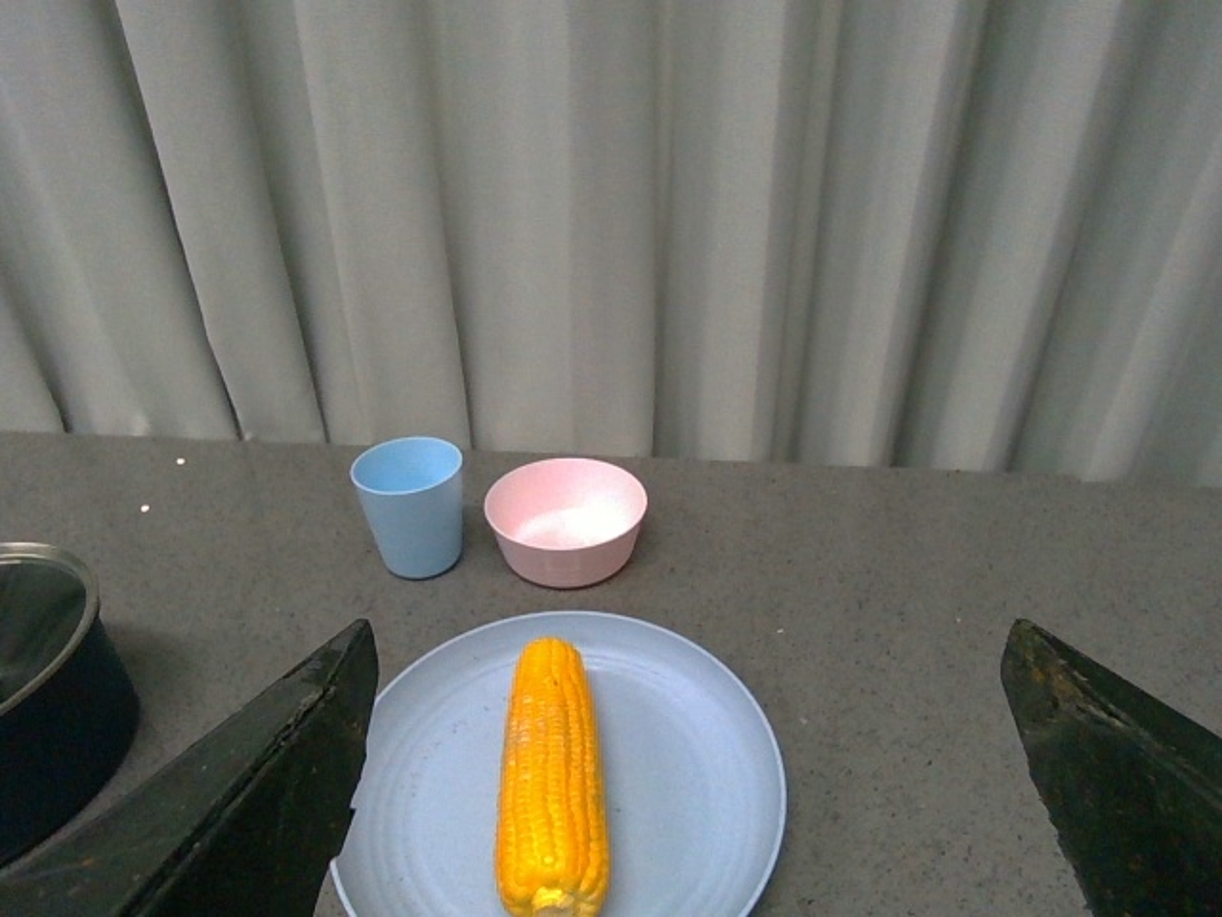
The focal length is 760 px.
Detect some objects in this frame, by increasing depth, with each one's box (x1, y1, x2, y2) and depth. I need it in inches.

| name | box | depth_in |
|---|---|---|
| yellow corn cob | [496, 636, 609, 917] | 12.7 |
| black pot | [0, 543, 139, 865] | 14.8 |
| white plate | [332, 611, 785, 917] | 15.9 |
| blue cup | [349, 437, 462, 579] | 22.6 |
| pink bowl | [485, 458, 647, 588] | 24.0 |
| gray curtain | [0, 0, 1222, 485] | 24.2 |

